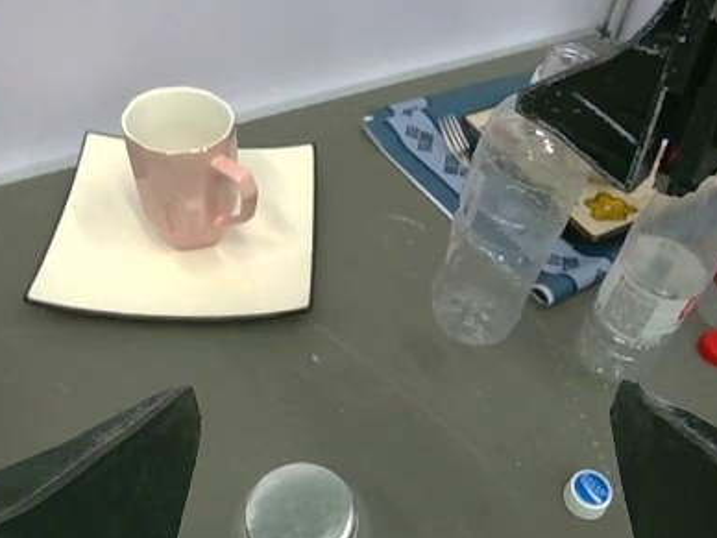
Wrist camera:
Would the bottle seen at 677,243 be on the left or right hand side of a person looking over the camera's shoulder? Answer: right
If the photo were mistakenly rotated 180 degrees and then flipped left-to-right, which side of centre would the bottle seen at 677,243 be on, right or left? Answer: right
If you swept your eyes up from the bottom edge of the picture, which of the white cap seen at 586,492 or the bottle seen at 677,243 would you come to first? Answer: the white cap
